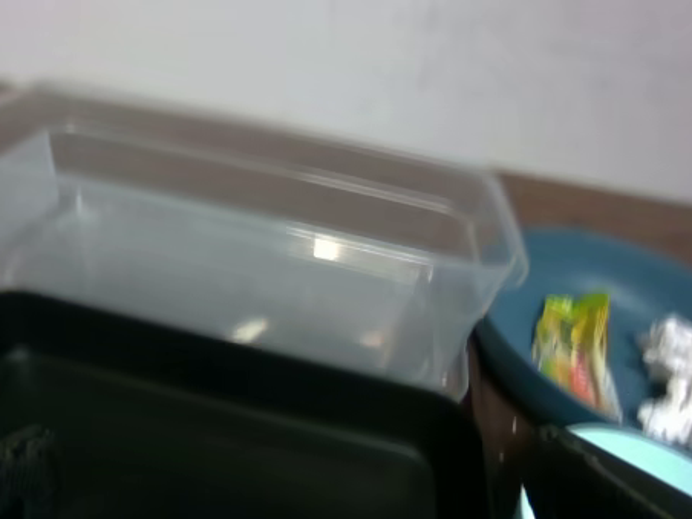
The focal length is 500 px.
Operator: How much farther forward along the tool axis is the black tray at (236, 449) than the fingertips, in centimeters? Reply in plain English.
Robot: Looking down the gripper's axis, the fingertips are behind the black tray at (236, 449) by 11.9 centimeters.
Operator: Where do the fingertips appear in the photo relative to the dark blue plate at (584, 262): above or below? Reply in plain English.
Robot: The fingertips appear below the dark blue plate at (584, 262) in the photo.
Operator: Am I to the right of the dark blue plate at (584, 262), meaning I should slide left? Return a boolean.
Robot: False
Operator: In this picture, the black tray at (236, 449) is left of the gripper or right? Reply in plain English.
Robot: The black tray at (236, 449) lies to the gripper's left.
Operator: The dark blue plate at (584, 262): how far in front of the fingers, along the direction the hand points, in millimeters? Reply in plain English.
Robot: Measured along the approach axis, the fingertips are short of the dark blue plate at (584, 262) by 285 millimeters.
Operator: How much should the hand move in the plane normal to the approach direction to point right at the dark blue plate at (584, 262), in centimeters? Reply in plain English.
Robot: The sideways and vertical offset from the gripper's axis to the dark blue plate at (584, 262) is 23.2 centimeters to the right and 8.9 centimeters down.
